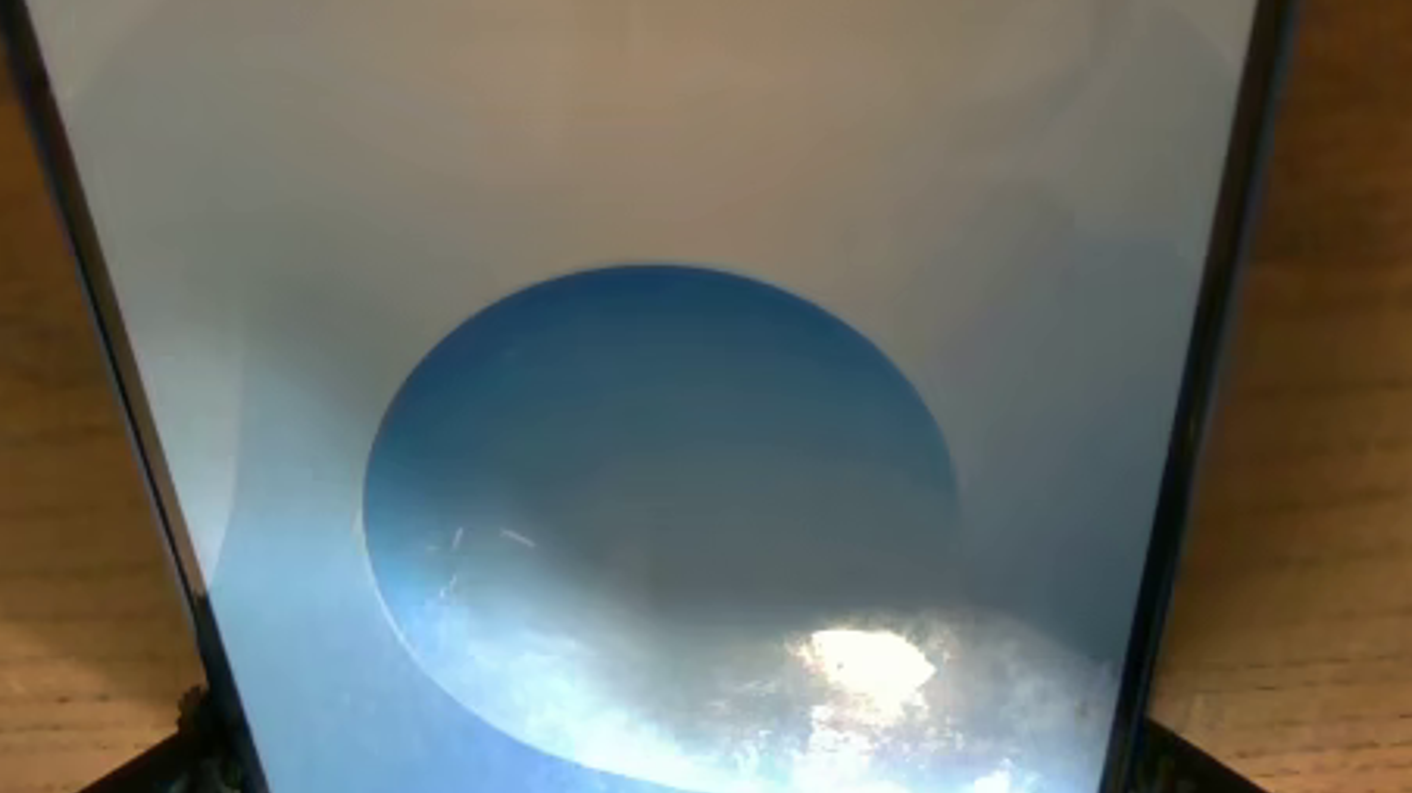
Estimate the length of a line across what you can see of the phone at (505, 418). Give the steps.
Real size ~ 7.6 cm
Edges: (129, 418), (1201, 418)
Apparent size = 1201 - 129 = 1072 px
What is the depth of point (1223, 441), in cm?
7.9
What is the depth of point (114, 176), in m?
0.064
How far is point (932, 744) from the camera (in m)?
0.083
